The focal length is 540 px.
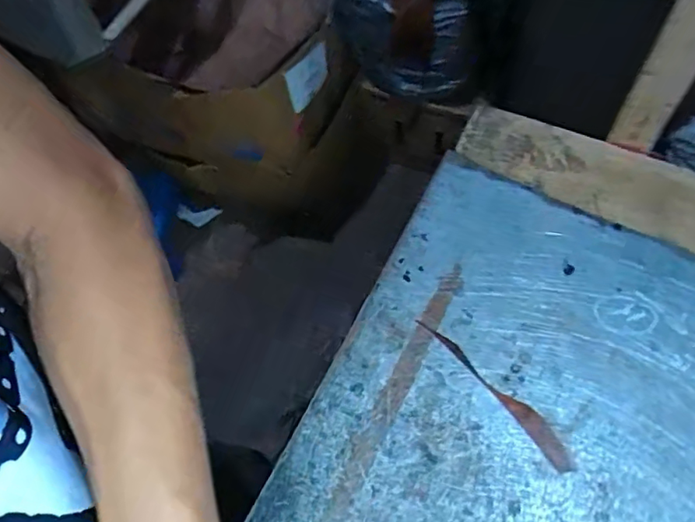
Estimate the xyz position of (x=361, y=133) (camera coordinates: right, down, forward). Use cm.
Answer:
(4.0, -36.7, 156.7)

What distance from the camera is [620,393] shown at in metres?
0.401

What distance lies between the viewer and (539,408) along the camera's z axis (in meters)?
0.401

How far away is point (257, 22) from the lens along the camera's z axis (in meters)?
1.412

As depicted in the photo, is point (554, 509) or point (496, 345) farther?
point (496, 345)

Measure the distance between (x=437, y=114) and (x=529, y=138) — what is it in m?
0.878

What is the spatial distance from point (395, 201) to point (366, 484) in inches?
50.66

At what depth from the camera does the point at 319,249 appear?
157.8 centimetres

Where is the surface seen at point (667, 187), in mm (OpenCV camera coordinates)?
(278, -64, 473)

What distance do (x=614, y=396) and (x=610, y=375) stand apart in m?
0.016

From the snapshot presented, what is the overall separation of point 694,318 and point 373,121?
3.906 feet

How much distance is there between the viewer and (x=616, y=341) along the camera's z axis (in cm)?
41.8

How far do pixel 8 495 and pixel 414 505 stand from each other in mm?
246

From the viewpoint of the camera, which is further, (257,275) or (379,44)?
(257,275)

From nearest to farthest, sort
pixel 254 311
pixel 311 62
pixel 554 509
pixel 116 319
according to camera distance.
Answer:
pixel 116 319, pixel 554 509, pixel 311 62, pixel 254 311

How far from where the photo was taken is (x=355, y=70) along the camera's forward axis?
1.446 meters

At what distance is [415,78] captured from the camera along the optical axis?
4.286ft

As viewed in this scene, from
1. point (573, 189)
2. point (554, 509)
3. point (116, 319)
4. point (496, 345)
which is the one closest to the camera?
point (116, 319)

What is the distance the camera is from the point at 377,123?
4.932 feet

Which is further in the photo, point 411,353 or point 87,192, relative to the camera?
point 411,353

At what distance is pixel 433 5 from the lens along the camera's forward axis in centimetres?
105.2

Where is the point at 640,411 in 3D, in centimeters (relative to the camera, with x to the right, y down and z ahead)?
(21.3, 10.9, 39.5)

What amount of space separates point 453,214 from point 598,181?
129 millimetres
